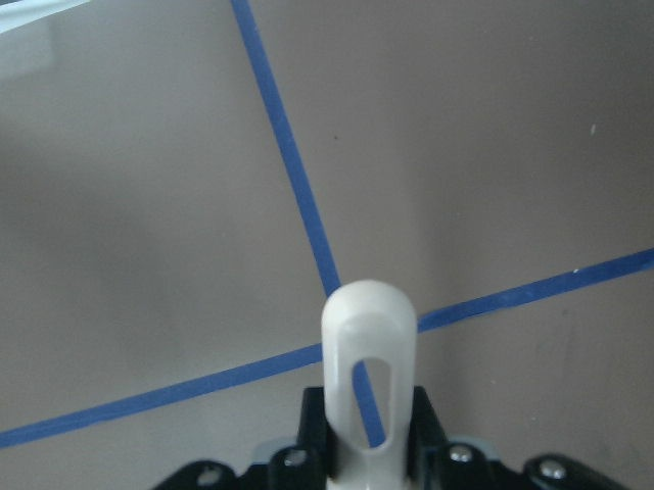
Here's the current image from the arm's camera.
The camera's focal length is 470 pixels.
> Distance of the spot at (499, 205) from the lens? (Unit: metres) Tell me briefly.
Looking through the camera, the spot at (499, 205) is about 0.257 metres away.
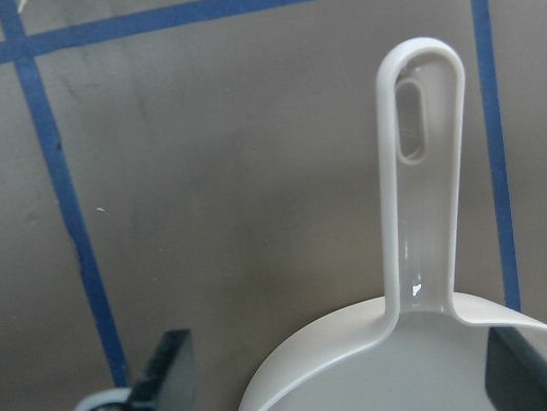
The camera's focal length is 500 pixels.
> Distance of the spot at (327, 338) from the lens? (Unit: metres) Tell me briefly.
Looking through the camera, the spot at (327, 338) is about 0.267 metres away.
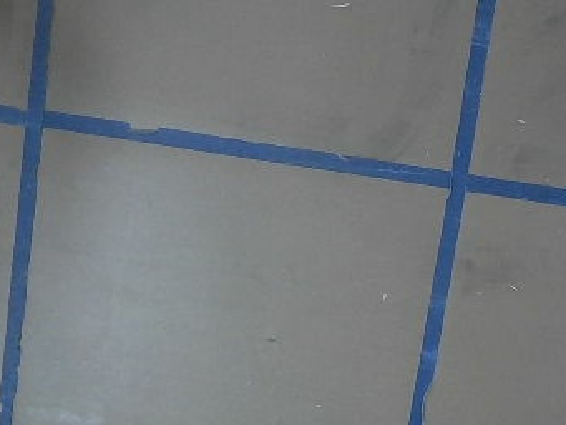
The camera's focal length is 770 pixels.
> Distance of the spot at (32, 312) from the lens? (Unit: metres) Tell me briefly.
Looking through the camera, the spot at (32, 312) is about 0.479 metres away.
